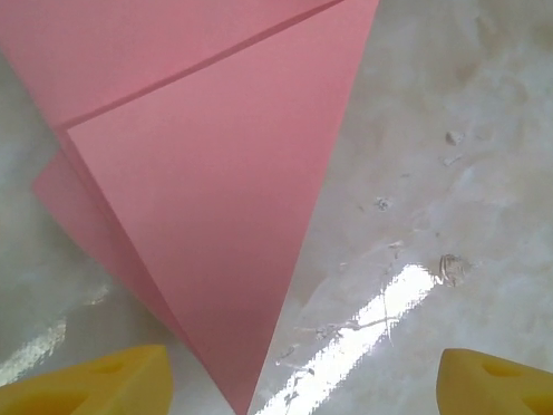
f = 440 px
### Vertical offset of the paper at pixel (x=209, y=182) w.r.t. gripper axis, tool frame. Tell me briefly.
0.031 m up relative to the gripper axis.

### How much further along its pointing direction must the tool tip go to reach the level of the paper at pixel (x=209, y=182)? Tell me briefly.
Around 0.028 m to go.

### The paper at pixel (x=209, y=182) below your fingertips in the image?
No.

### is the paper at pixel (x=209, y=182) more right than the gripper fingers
no

